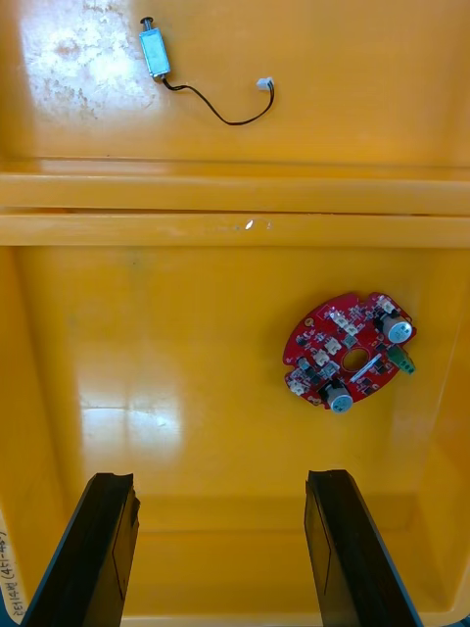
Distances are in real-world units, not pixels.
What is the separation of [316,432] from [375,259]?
0.463 feet

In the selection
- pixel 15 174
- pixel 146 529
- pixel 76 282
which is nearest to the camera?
pixel 15 174

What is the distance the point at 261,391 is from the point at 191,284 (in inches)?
3.80

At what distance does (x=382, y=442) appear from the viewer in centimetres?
30.4

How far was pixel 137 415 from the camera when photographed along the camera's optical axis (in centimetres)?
29.0

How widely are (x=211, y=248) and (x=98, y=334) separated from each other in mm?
99

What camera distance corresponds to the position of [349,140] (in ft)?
0.733

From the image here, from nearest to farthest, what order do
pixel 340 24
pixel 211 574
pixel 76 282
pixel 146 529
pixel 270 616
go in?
1. pixel 340 24
2. pixel 76 282
3. pixel 270 616
4. pixel 211 574
5. pixel 146 529

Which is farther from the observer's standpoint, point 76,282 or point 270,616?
point 270,616

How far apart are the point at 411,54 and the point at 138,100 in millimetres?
152

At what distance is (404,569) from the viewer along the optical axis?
12.47 inches

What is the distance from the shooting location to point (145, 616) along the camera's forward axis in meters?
0.282

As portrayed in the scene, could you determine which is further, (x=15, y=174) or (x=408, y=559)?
(x=408, y=559)

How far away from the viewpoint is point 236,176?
0.174 meters

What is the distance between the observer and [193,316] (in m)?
0.261

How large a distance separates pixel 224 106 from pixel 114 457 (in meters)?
0.264

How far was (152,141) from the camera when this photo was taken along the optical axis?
22.2 centimetres

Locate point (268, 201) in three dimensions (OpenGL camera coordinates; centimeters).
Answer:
(1.9, 4.6, -17.3)

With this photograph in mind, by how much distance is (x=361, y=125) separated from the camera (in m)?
0.221

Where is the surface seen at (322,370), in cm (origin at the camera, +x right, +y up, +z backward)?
(6.7, -4.6, -26.6)

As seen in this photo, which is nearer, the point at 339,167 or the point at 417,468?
the point at 339,167

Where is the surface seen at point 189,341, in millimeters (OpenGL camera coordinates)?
(-25, -26, -268)

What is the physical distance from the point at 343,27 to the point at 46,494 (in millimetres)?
365
